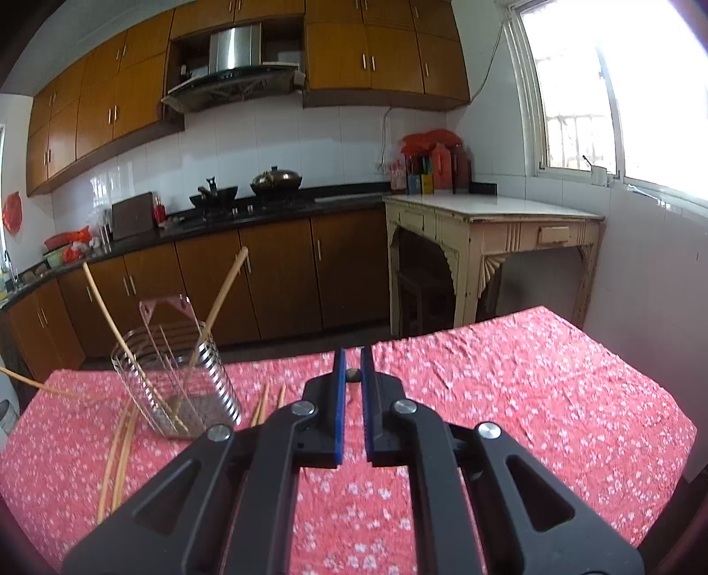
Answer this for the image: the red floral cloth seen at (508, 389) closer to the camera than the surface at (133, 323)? yes
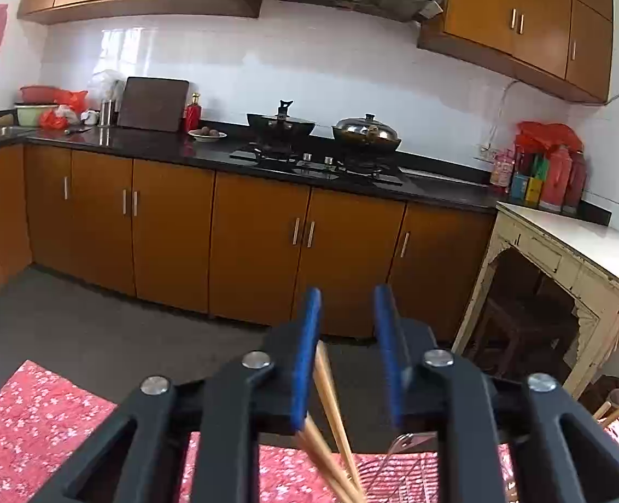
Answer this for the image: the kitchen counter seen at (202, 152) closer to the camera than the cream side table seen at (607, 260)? no
